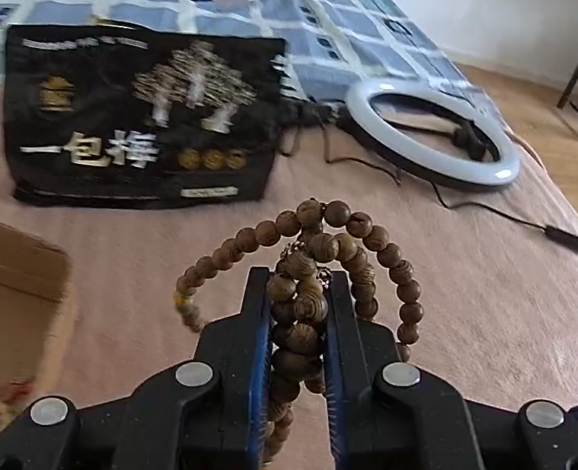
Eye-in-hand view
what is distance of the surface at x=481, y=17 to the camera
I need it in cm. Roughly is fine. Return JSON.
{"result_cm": 167}
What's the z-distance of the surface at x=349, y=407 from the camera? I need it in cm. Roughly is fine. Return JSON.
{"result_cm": 8}
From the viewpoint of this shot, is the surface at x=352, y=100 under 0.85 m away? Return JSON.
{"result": true}
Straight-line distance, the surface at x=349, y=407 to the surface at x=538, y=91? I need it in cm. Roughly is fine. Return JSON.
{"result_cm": 224}
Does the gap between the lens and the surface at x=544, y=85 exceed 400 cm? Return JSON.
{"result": false}
